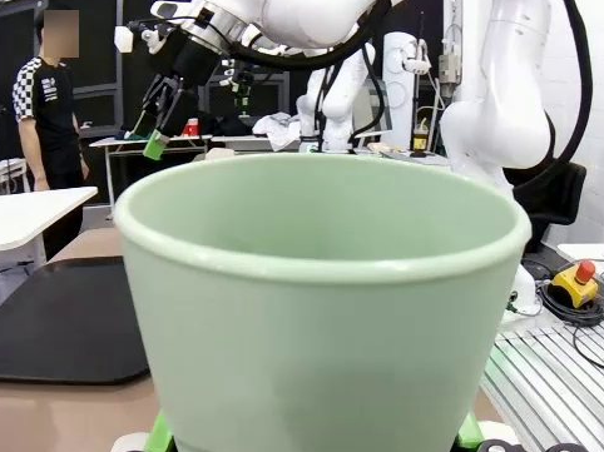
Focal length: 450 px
Which is closer to the camera if you compare the spot at x=122, y=140 and the spot at x=90, y=338?
spot at x=90, y=338
what depth is the spot at x=551, y=217 at
(Unit: metres) Number only.
2.440
How far does the camera sit from the spot at x=306, y=442? (Unit: metres) Number only.
0.071
Can you tell how far the spot at x=108, y=48 is from the camera? (Unit: metres) Number only.
4.201
If I'm looking through this camera, how far away is the spot at x=209, y=175? (Unit: metres) Number only.
0.118
